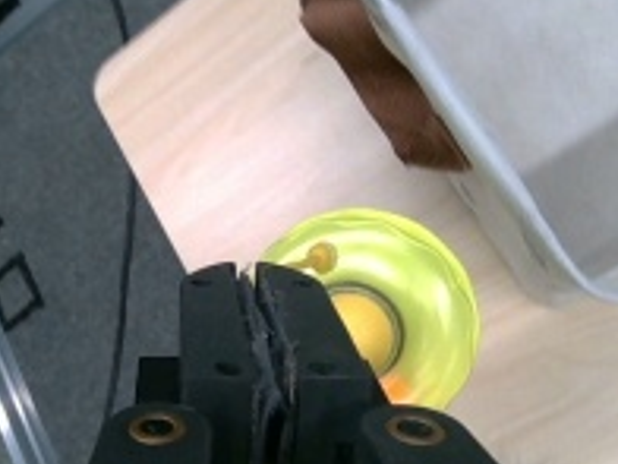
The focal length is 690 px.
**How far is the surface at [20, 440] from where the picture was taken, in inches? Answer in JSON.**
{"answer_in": 48.9}

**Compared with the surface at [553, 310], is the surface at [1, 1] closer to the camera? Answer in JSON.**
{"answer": false}

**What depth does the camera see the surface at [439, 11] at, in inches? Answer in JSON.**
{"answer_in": 18.5}

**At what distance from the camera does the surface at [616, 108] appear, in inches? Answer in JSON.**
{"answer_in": 17.2}

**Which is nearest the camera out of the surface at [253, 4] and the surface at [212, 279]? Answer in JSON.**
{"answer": "surface at [212, 279]"}

